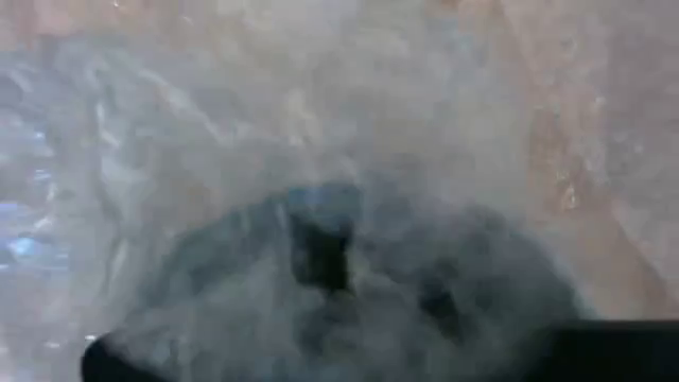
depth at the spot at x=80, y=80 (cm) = 14.1
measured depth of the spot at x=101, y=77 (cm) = 14.2
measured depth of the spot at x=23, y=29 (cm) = 13.6
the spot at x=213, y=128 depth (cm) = 15.1
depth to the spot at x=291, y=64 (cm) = 14.3
